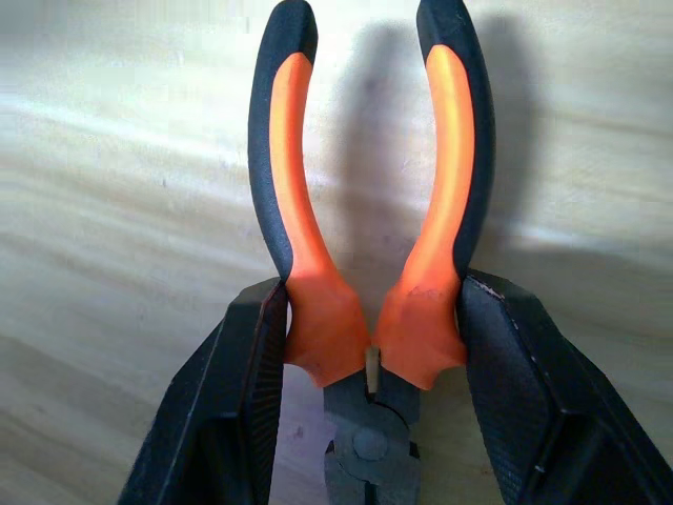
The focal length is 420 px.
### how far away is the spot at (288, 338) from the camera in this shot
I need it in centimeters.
9.1 centimeters.

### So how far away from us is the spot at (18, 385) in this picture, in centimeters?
14.1 centimeters.

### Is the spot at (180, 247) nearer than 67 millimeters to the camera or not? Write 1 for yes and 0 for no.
0

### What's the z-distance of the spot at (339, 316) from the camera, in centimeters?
8.8 centimeters.

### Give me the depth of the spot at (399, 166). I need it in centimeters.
11.6 centimeters.

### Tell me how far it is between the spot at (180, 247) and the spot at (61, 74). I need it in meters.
0.096 meters.

